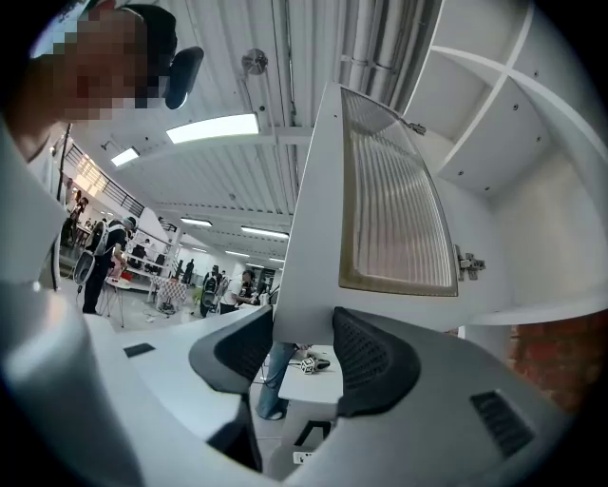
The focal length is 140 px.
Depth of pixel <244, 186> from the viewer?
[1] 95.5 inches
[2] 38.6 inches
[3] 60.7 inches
1
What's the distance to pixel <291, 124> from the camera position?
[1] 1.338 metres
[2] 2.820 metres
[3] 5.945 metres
1
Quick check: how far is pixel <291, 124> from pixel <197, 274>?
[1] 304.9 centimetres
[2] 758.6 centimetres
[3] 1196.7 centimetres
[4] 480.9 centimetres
4
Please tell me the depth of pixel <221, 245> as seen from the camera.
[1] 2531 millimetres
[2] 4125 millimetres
2
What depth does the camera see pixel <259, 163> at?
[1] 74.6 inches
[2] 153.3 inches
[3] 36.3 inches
1
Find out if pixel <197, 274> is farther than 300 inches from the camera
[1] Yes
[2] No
2
